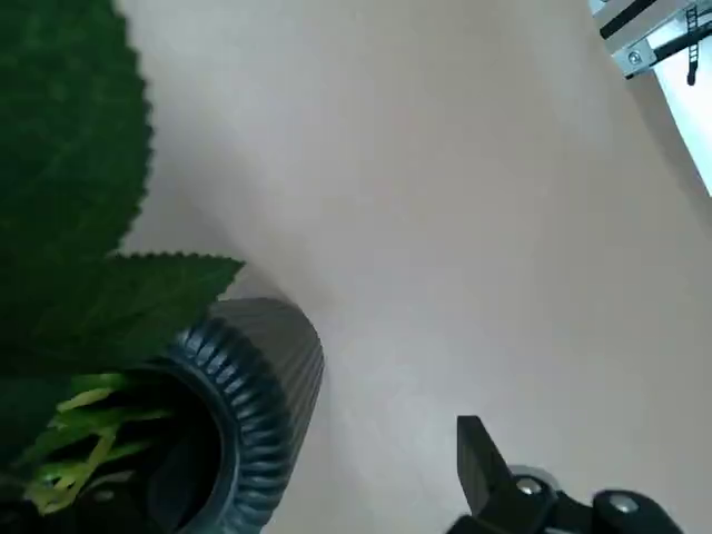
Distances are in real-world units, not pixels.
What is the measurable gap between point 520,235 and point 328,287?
168 mm

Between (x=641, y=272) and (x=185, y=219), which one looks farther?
(x=641, y=272)

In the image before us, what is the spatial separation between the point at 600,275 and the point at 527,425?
0.144 m

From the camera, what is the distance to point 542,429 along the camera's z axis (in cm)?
36.3

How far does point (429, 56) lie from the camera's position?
1.174 ft

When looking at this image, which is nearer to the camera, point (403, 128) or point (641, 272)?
point (403, 128)

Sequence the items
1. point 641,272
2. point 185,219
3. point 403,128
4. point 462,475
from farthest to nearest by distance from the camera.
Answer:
1. point 641,272
2. point 403,128
3. point 185,219
4. point 462,475

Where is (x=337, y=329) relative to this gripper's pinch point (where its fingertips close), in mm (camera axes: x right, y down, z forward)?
(-7, -6, 186)

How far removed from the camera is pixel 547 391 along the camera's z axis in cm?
36.5

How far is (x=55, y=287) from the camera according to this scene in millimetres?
105

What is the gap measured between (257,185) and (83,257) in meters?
0.236

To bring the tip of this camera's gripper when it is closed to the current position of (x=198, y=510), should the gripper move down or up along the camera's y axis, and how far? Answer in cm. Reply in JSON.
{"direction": "down", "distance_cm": 2.6}

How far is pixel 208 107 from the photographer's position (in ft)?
1.090

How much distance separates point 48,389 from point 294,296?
227mm

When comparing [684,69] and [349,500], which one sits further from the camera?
[684,69]

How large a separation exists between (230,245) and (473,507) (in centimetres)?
26.4

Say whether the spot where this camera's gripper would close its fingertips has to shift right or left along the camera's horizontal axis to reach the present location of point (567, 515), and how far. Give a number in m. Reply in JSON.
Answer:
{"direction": "right", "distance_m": 0.055}

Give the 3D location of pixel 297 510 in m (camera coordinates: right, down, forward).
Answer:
(-0.047, 0.188, 0.334)

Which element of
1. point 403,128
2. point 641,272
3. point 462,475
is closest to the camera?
point 462,475

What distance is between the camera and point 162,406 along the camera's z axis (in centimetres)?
15.7

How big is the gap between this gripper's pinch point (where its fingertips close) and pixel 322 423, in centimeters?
19.5

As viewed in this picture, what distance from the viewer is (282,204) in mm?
338

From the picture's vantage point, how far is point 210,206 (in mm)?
330

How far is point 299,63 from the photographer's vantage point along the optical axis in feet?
1.124

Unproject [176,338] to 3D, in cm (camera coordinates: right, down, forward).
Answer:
(-6.1, 2.3, 14.4)

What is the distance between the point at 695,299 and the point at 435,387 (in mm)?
255

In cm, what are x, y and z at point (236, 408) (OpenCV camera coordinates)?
(-4.1, 4.8, 14.7)
